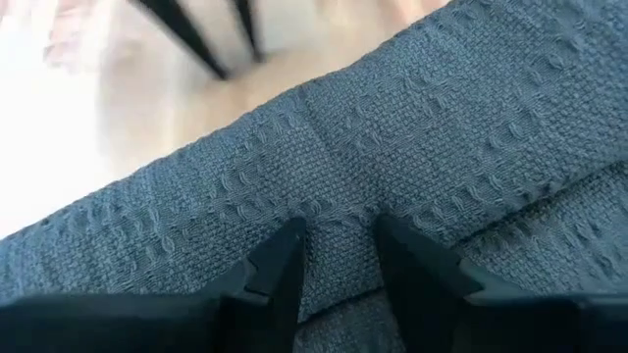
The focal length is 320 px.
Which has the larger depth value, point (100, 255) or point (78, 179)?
point (78, 179)
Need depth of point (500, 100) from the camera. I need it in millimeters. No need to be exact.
approximately 109 mm
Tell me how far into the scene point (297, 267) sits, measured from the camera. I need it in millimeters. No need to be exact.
approximately 84 mm
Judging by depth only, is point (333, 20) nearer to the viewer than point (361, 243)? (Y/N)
N
